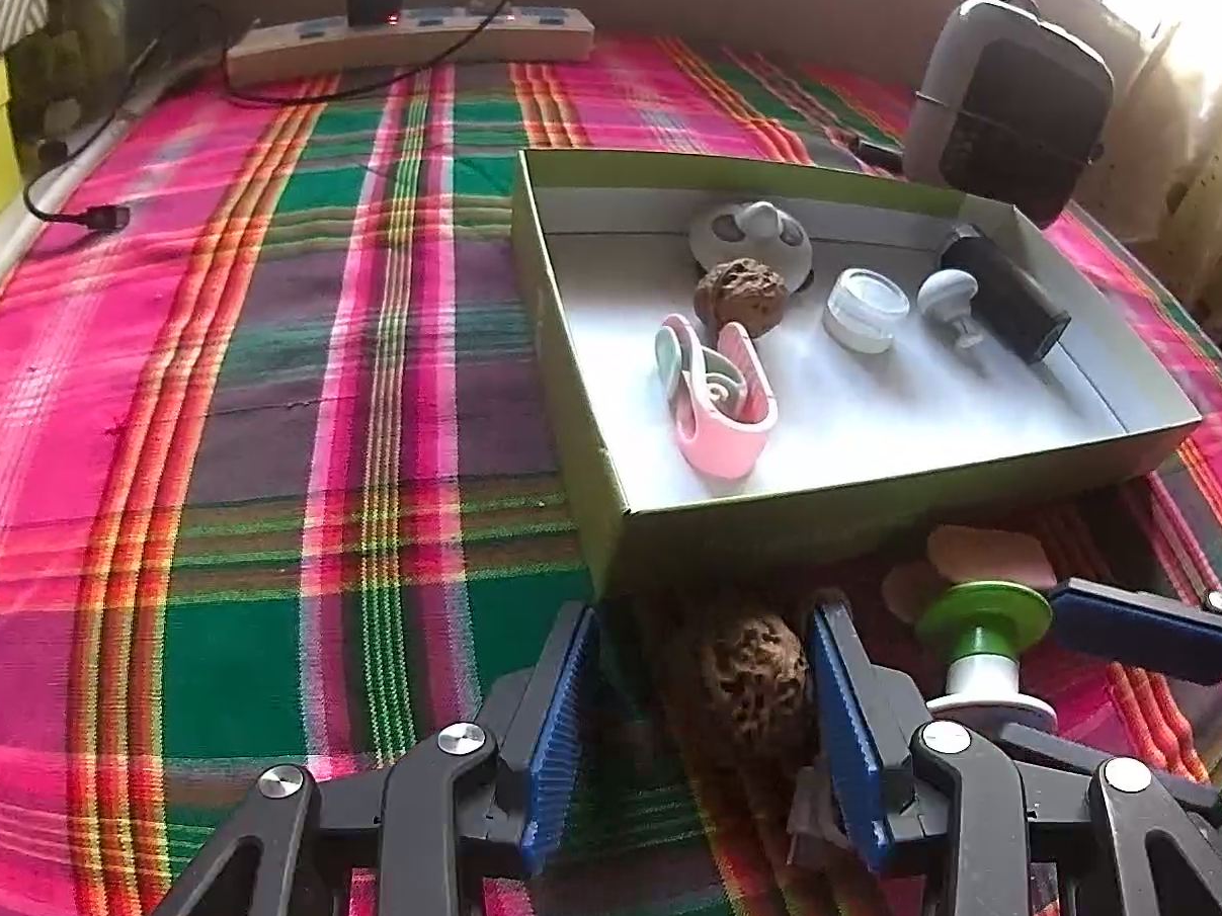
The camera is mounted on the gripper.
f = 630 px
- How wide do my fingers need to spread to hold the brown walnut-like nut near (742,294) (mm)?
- approx. 27 mm
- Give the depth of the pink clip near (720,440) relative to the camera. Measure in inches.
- approx. 5.9 in
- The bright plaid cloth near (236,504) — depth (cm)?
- approx. 12.1 cm
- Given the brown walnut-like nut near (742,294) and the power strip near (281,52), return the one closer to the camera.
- the brown walnut-like nut
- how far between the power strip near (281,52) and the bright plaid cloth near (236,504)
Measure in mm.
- approx. 340 mm
